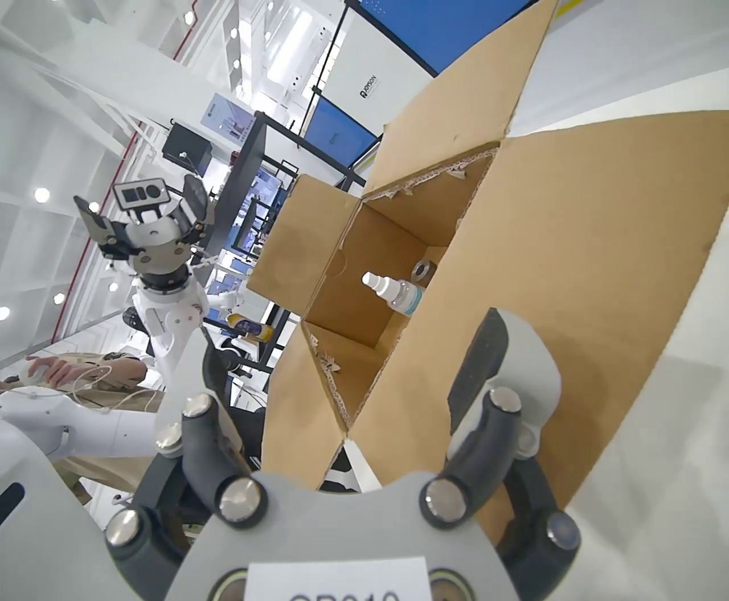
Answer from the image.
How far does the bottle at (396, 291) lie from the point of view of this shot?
roughly 33.1 cm

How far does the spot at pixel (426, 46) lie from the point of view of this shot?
roughly 228.2 cm

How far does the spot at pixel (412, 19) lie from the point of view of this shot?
roughly 208.0 cm

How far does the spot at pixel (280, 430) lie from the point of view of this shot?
roughly 30.3 cm

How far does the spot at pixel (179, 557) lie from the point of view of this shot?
roughly 6.0 cm

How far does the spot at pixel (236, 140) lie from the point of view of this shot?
roughly 359.5 cm

